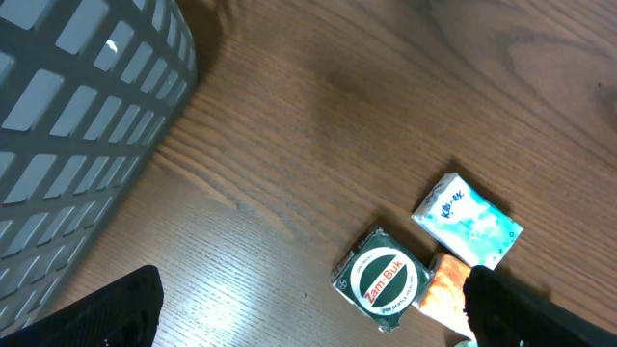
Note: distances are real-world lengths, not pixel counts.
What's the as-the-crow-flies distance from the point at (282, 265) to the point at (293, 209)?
5.2 cm
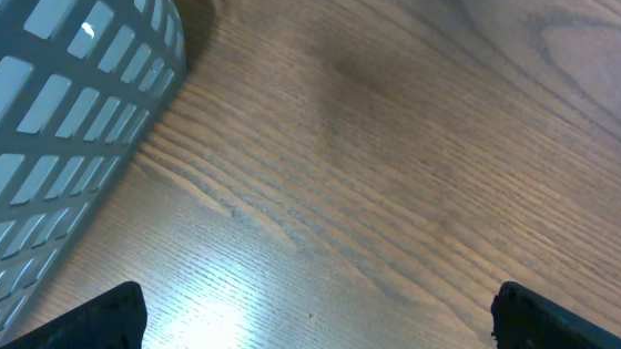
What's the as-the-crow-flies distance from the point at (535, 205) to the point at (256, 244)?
22.9 cm
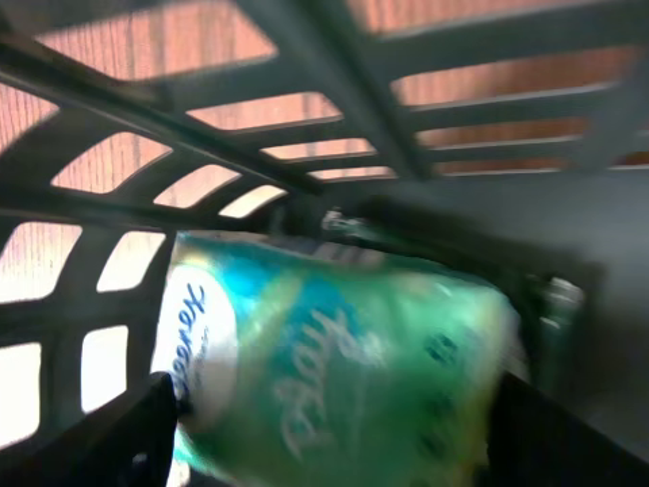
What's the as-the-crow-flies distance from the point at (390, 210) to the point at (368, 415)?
6.4 cm
